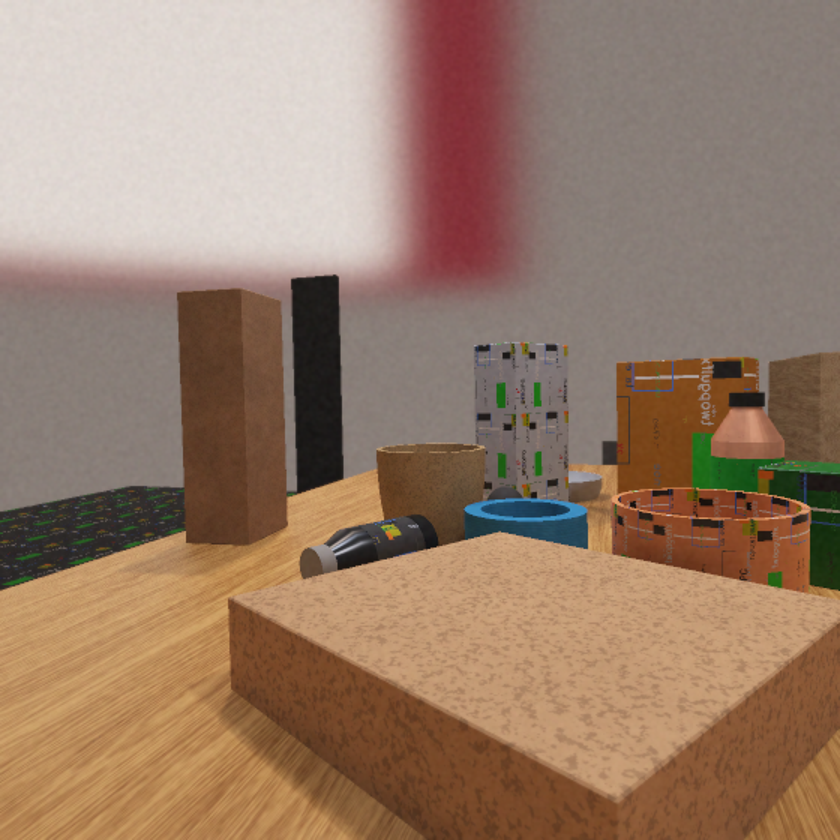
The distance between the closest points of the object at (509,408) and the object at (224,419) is 23 cm.
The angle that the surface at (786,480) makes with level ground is 90°.
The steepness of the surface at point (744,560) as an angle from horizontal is 90°.
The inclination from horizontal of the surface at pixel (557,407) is 90°.
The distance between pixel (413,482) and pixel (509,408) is 20 cm.
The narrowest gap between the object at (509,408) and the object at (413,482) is 9 cm.
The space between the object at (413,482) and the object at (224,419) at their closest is 13 cm.
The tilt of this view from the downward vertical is 87°.
